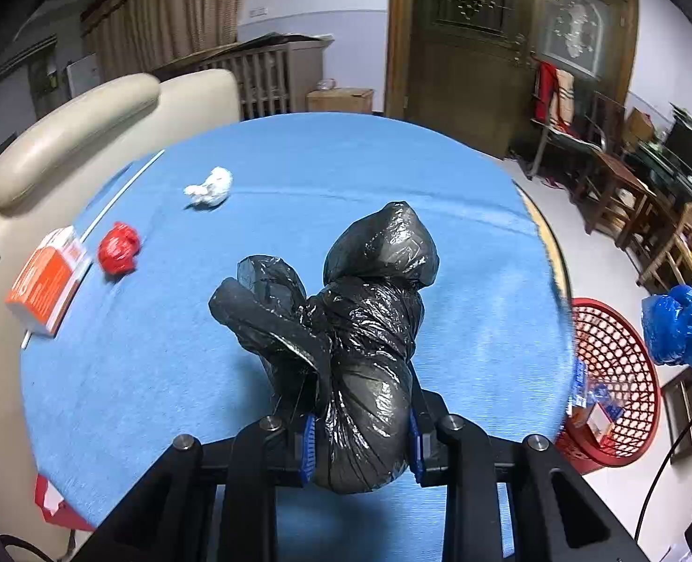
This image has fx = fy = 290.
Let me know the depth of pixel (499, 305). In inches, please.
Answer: 9.4 inches
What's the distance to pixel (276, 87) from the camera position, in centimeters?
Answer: 172.0 centimeters
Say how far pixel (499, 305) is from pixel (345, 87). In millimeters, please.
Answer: 2622 millimeters
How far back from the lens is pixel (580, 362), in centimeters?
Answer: 33.2 centimeters
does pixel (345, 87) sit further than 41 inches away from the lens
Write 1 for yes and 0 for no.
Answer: 1
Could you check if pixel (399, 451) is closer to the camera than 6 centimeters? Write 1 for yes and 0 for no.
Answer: 0
